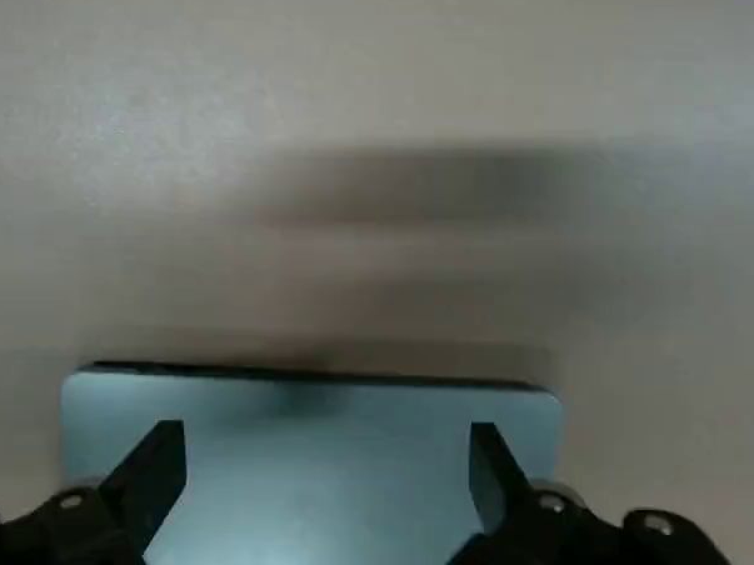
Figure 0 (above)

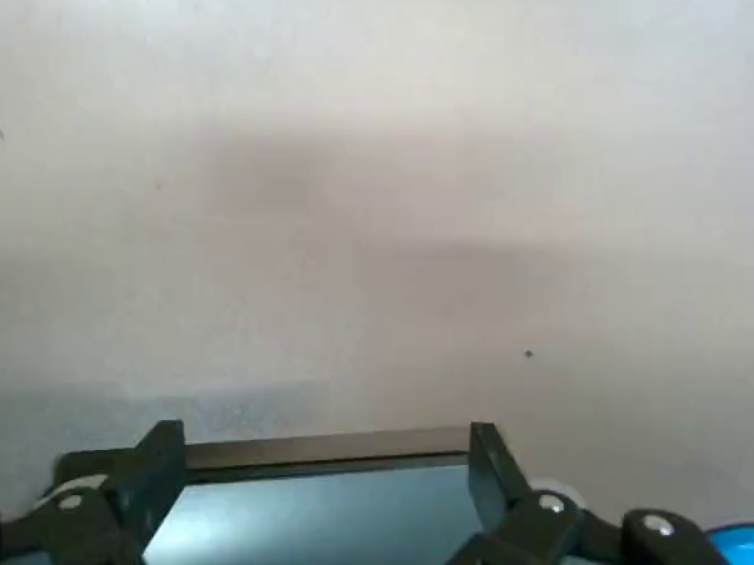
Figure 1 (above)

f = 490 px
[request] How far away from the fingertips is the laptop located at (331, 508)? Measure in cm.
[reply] 8.3
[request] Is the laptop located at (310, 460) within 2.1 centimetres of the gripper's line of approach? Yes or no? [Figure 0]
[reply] No.
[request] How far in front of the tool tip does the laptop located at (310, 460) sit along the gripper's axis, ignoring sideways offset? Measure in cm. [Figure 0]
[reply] 4.3
